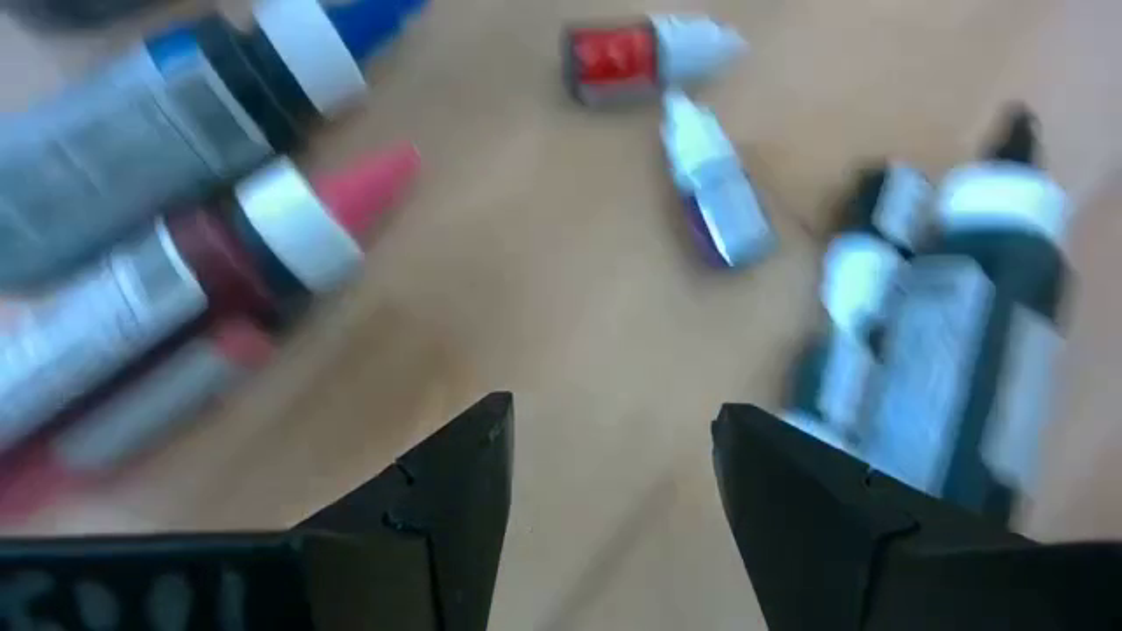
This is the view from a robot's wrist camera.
- Measure the white cap located at (305,237) for me, longest side.
[a] 0.4 cm
[b] 0.8 cm
[c] 3.1 cm
[d] 1.6 cm
- c
- From the white cap located at (305,237), how far is the red label located at (614,51)?
[a] 4.4 cm
[b] 18.0 cm
[c] 36.5 cm
[d] 8.9 cm
- d
- What does the white cap located at (305,237) measure across?
- 1.5 cm
